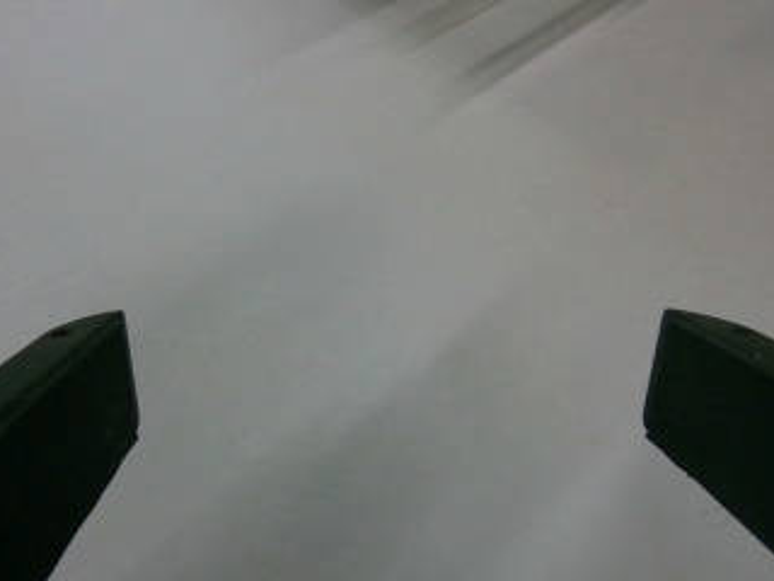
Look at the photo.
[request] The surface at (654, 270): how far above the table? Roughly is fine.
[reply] about 0 cm
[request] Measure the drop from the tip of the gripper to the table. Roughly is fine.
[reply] about 4 cm
